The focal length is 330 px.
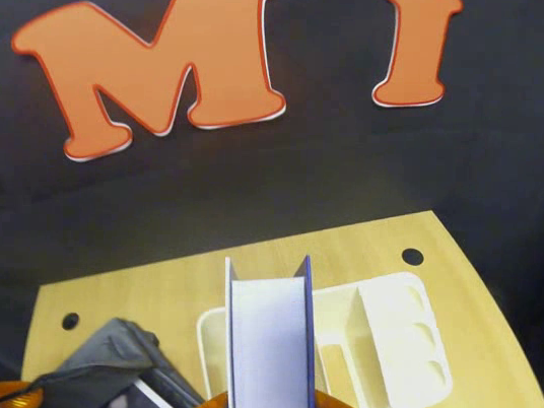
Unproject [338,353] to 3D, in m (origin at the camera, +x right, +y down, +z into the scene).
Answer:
(0.128, 0.311, 0.535)

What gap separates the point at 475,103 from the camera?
0.534 m

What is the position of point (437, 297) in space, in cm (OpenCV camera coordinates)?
(36.2, 21.2, 60.6)

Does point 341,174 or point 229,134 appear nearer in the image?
point 229,134

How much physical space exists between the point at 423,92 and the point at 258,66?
296 mm

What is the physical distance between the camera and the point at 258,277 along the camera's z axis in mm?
712

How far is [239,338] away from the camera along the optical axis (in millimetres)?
110

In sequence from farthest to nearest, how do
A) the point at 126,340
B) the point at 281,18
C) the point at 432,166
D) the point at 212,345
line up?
the point at 432,166 > the point at 126,340 > the point at 212,345 > the point at 281,18

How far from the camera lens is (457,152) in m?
0.650

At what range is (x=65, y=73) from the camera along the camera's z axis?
35.1cm

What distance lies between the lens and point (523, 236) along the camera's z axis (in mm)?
781

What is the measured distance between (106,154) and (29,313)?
677 millimetres

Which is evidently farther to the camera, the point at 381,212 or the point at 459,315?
the point at 381,212

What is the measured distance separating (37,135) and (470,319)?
89.5cm

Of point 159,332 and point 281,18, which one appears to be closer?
point 281,18

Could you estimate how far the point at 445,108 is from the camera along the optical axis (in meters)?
0.543

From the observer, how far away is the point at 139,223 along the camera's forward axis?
2.108 feet

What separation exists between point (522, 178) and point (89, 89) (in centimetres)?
99.2

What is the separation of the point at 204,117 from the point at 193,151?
79 millimetres

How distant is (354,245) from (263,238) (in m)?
0.224

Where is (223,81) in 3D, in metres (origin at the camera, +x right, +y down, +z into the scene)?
(-0.066, -0.205, 0.439)

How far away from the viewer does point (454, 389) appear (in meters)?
0.433

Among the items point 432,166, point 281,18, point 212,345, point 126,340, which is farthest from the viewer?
point 432,166
